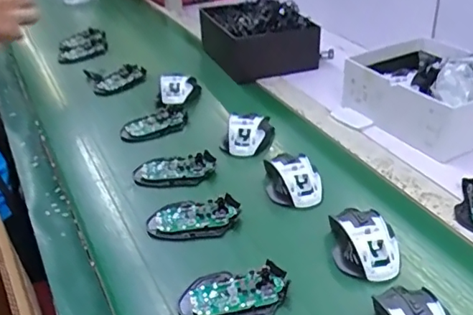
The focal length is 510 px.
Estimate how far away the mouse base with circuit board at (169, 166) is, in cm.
73.7
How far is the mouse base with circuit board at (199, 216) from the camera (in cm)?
64.5
